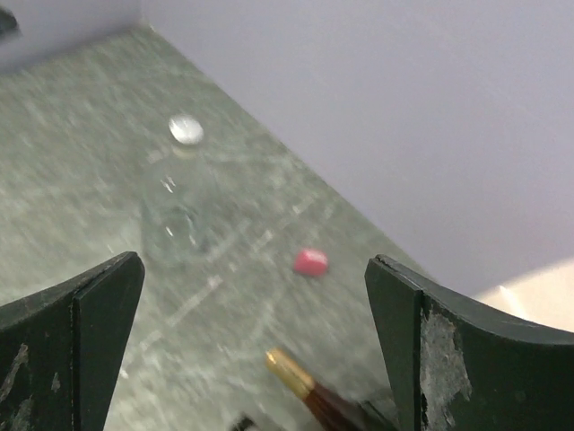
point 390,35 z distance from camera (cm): 52
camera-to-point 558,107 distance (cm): 44
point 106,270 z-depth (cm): 12
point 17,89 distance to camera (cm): 62
